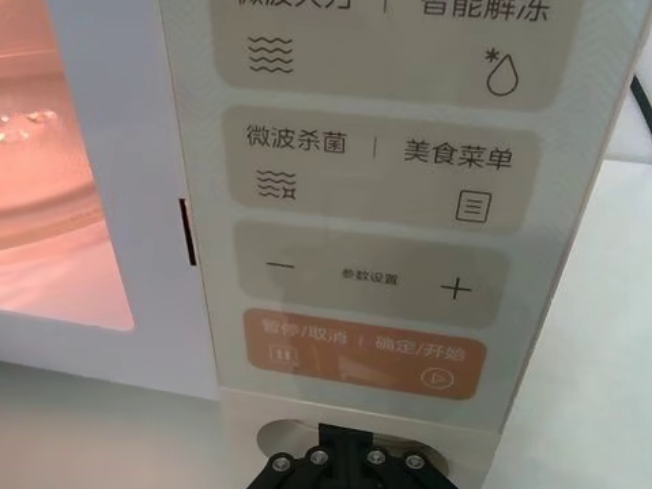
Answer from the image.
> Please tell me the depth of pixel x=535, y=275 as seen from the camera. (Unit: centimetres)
11.0 cm
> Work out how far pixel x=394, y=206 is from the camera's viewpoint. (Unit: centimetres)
10.5 cm
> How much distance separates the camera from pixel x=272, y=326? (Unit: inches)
5.2 in
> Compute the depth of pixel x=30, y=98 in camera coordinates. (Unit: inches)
13.0 in
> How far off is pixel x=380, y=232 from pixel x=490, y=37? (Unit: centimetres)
4.3 cm
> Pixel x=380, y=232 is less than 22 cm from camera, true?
Yes
